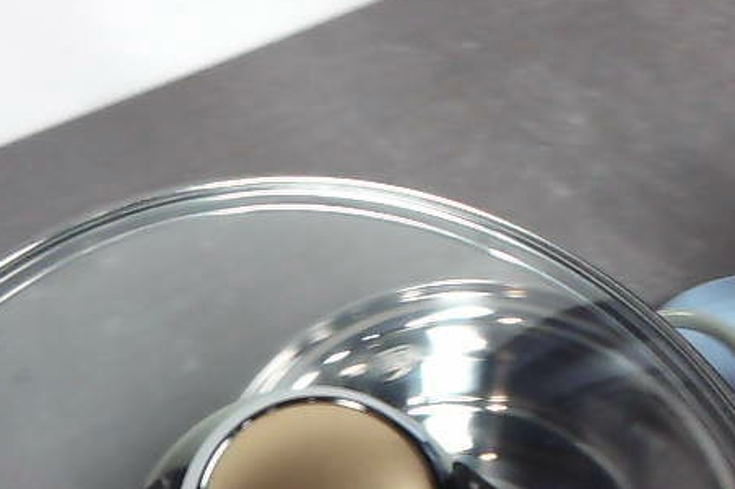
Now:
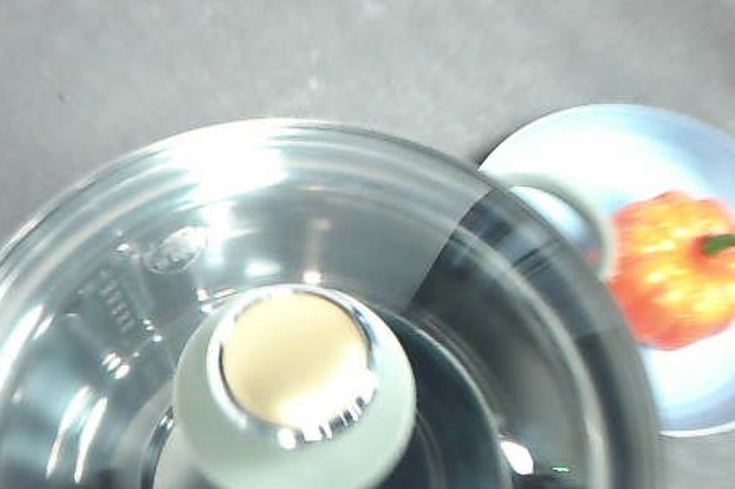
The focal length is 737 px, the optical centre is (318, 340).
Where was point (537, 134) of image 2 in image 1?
[709, 293]
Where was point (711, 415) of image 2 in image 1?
out of view
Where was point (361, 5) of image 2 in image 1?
[554, 185]
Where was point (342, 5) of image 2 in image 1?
[537, 184]
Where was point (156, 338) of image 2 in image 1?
hidden
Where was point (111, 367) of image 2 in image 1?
hidden
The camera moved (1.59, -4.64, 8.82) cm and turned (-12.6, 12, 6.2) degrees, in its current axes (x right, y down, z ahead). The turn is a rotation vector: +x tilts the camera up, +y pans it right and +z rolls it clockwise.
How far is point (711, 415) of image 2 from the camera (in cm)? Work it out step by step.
Match in image 1: out of view, so can't triangulate
Depth ≈ 38.2 cm
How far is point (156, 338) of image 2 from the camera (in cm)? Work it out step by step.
Match in image 1: hidden, so can't triangulate
Depth ≈ 31.1 cm
